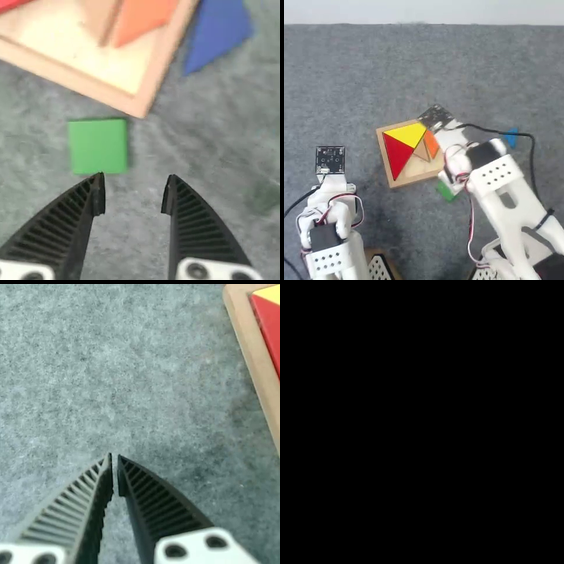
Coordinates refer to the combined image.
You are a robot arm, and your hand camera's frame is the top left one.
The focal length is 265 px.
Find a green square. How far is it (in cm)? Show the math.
Location: (98, 147)
Endpoints: (68, 146), (129, 145)
Size in the image = √((129 − 68)² + (146 − 145)²) = 61 px
True size ≈ 4.0 cm
Distance = focal length × true size / size in the image = 265 × 4.0 / 61 = 17.4 cm
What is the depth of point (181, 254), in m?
0.082
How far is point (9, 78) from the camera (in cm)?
16.7
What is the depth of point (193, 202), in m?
0.106
